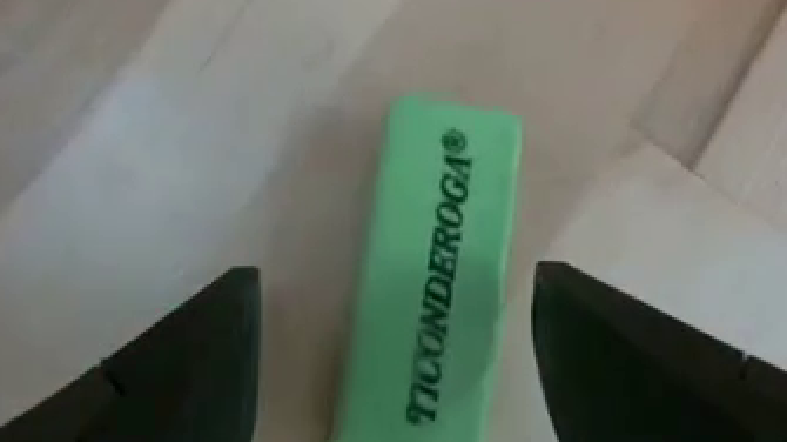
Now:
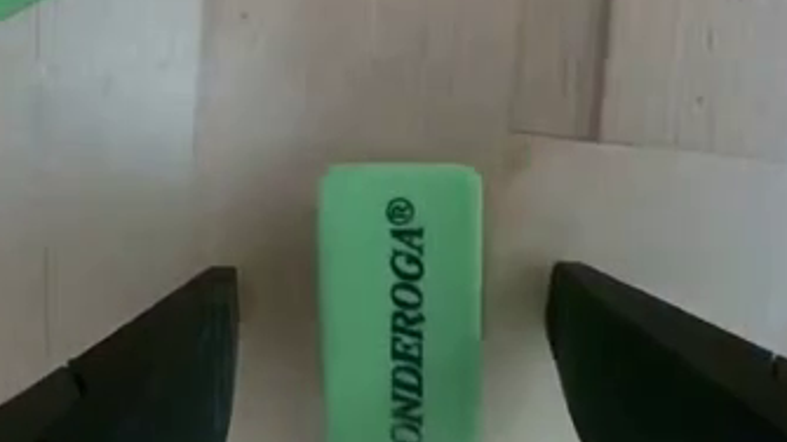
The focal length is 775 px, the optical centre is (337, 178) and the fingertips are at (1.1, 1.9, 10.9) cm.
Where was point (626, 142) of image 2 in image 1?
[710, 182]
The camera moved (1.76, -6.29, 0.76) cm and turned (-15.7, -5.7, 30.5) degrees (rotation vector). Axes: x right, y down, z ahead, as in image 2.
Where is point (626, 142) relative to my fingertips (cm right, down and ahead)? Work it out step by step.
In image 1: (710, 182)
Lens distortion: small
Corrected for the turn = (710, 182) rotated by (15.7, 5.7, -30.5) degrees = (723, -274)
Parallax in y = -274 - 142 = -416 px
Pixels from centre = -274 - 178 = -452 px
Depth = (focal length * move down - pixels from centre * move ahead) / parallax = (775 * (-6.29) - (-452) * 0.76) / (-416) = (-4874.75 - (-343.52)) / (-416) = -4531.23 / (-416) = 10.9 cm
Right of the camera = (x - centre x) * depth / focal length = (626 - 337) * 10.9 / 775 = 4.1 cm
Down from the camera = (y - centre y) * depth / focal length = (142 - 178) * 10.9 / 775 = -0.5 cm
Offset = (right, down, depth) - fingertips = (4.1, -0.5, 10.9) - (1.1, 1.9, 10.9) = (3.0, -2.4, 0.0) cm
Is that point where the fingertips would close? no
